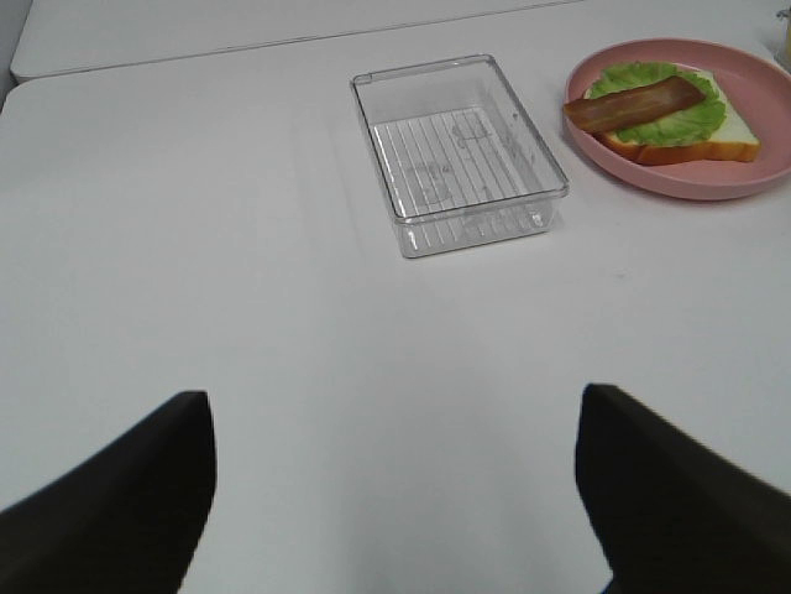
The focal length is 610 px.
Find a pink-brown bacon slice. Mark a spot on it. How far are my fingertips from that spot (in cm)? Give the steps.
Where the fingertips would meet: at (392, 430), depth ≈ 12.1 cm
Pink-brown bacon slice: at (611, 111), depth ≈ 52.7 cm
Ahead = object depth - fingertip depth = 52.7 - 12.1 = 40.6 cm
Right of the fingertips ≈ 18.7 cm
Down from the fingertips ≈ -16.7 cm
Distance = sqrt(ahead^2 + right^2 + down^2) = sqrt(40.6^2 + 18.7^2 + (-16.7)^2) = 47.7 cm
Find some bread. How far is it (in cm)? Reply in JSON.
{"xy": [732, 142], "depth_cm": 51.2}
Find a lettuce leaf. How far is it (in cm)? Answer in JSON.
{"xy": [687, 126], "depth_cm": 51.9}
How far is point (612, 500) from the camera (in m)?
0.105
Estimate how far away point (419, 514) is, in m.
0.347
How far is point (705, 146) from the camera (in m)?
0.515
